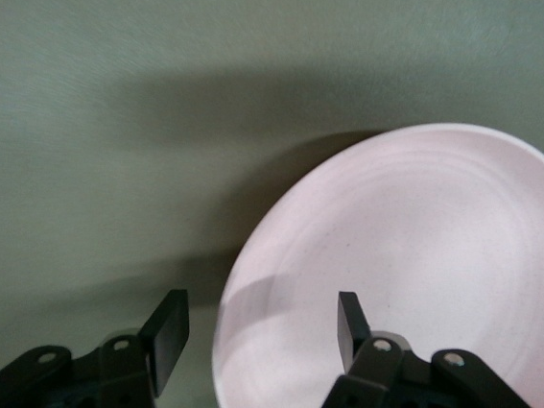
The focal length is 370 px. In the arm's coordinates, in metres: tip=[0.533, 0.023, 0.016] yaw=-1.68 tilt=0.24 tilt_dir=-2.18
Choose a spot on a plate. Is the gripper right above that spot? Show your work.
Plate: at (453, 228)
Spot straight below the gripper: (257, 304)
Gap right in the picture ≈ 0.108 m
Gap up in the picture ≈ 0.028 m
Picture right, in the arm's axes = (cos(yaw), sin(yaw)) = (cos(-1.68), sin(-1.68)) = (-0.109, -0.994)
Picture up, in the arm's axes = (-sin(yaw), cos(yaw)) = (0.994, -0.109)
Move = gap right × picture right + gap up × picture up = 0.108 × (-0.109, -0.994) + 0.028 × (0.994, -0.109) = (0.016, -0.110) m
Target = tip + move = (0.533, 0.023) + (0.016, -0.110) = (0.549, -0.087) m
Distance to move = √(0.016² + (-0.110)²) = 0.111 m
Lined up (within 0.02 m)? 0.111 ≥ 0.02, so no
